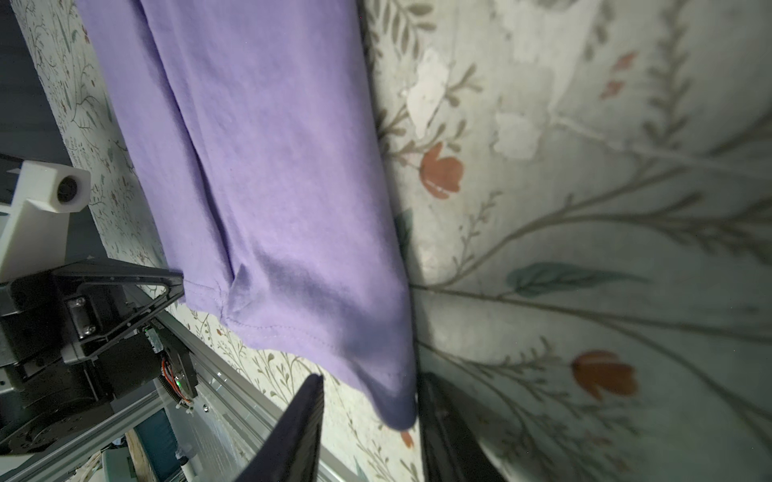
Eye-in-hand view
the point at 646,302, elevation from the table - 0.000 metres.
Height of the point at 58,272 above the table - 0.067 metres.
